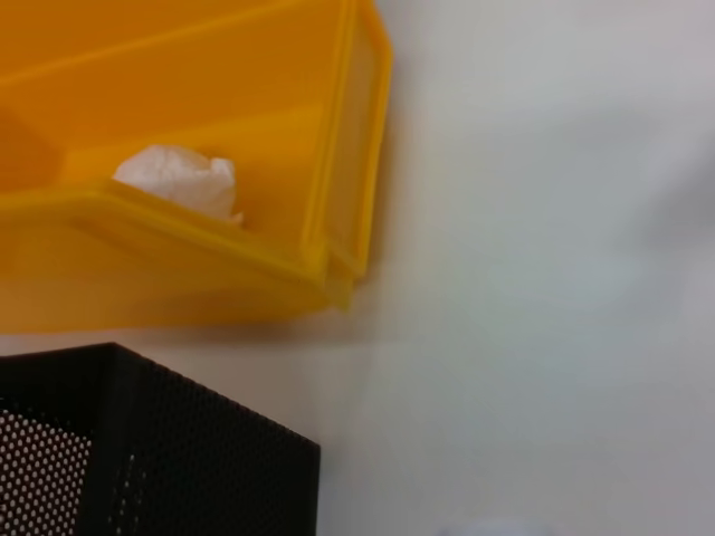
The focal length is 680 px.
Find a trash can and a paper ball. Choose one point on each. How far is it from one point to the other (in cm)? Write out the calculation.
Trash can: pixel (334, 169), depth ~ 23.0 cm
Paper ball: pixel (180, 181), depth ~ 28.3 cm
Gap across the image ~ 6.5 cm
Depth gap = 28.3 - 23.0 = 5.3 cm
Distance = sqrt(gap across the image**2 + depth gap**2) = sqrt(6.5**2 + 5.3**2) = 8.4 cm
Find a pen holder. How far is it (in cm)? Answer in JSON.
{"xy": [146, 447], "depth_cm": 16.2}
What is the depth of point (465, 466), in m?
0.23
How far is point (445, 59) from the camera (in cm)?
30.7
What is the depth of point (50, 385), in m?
0.19
